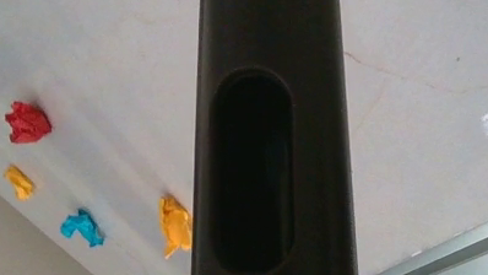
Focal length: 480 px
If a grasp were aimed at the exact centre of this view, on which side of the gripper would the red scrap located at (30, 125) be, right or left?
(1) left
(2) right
1
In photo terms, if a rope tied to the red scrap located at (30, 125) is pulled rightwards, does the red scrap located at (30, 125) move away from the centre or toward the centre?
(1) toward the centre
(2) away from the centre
1
